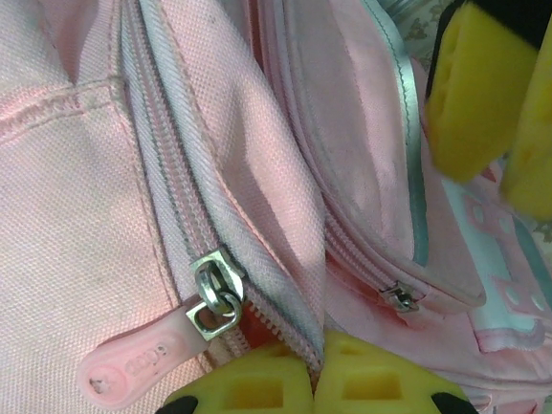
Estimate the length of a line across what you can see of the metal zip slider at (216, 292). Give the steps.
Real span ≈ 1.8 cm
Endpoints: (211, 339), (221, 248)
Span in pixels = √((221 − 211)² + (339 − 248)²) = 92 px
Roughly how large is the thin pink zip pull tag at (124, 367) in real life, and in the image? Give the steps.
Real span ≈ 2.5 cm
Endpoints: (84, 395), (191, 324)
Span in pixels = √((191 − 84)² + (395 − 324)²) = 128 px
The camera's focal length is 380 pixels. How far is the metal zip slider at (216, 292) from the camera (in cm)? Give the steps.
Distance = focal length × real span / span in pixels = 380 × 1.8 / 92 = 7.4 cm
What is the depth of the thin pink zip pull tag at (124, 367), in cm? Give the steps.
Distance = focal length × real span / span in pixels = 380 × 2.5 / 128 = 7.4 cm
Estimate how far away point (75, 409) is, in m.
0.077
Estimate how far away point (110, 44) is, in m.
0.079
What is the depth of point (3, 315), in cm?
7.3
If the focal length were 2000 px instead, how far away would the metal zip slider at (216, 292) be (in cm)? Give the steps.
Distance = focal length × real span / span in pixels = 2000 × 1.8 / 92 = 39.1 cm
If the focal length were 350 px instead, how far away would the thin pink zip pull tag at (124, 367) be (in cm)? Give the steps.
Distance = focal length × real span / span in pixels = 350 × 2.5 / 128 = 6.8 cm
